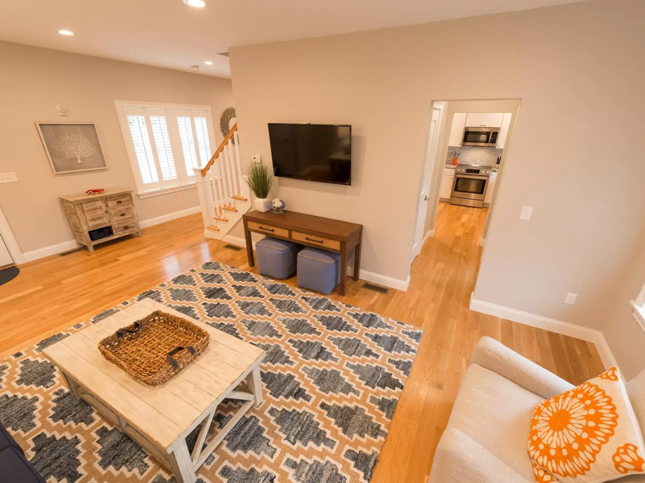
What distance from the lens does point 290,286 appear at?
10.8 feet

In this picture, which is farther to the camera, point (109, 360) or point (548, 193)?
point (548, 193)

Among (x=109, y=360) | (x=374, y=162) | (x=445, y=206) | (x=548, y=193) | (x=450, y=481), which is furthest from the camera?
(x=445, y=206)

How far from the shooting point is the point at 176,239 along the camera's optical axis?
4565 mm

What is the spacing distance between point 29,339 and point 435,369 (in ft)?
11.4

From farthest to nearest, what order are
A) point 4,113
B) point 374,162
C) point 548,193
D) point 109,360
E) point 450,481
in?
point 4,113
point 374,162
point 548,193
point 109,360
point 450,481

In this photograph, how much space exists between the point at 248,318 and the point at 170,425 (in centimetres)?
142

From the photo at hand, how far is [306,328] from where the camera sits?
8.52ft

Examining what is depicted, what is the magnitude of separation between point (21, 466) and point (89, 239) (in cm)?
368

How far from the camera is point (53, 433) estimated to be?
5.77ft

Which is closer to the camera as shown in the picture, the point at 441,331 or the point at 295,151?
the point at 441,331

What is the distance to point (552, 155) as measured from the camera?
209 cm

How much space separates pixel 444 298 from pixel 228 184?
143 inches

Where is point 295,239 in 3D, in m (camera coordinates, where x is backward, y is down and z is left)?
(-3.16, -0.02, 0.29)

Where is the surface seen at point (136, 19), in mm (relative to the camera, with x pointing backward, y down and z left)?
(-2426, -1896, 1576)

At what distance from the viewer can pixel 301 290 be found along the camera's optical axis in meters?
3.19

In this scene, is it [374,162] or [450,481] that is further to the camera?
[374,162]

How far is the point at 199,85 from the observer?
207 inches

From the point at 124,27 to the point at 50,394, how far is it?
10.3 feet

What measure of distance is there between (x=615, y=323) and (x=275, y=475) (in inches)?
109

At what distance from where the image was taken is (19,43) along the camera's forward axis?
335 cm

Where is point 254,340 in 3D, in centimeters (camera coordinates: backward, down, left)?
(-246, 88, 59)

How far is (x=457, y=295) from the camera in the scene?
3093 millimetres
